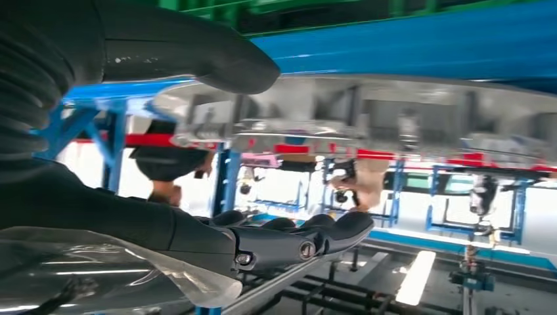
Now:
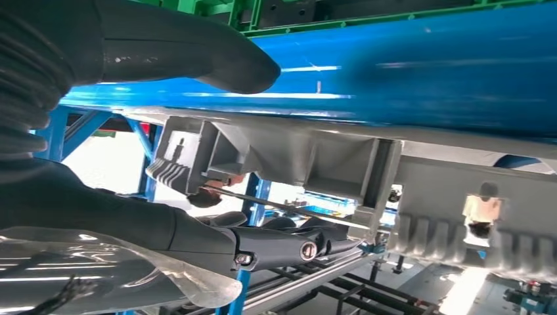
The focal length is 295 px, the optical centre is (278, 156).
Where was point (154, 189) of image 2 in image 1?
hidden
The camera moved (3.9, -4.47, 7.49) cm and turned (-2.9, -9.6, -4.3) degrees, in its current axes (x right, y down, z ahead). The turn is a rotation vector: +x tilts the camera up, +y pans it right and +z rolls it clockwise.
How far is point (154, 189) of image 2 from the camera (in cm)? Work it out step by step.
Match in image 1: hidden, so can't triangulate
Depth ≈ 94.6 cm
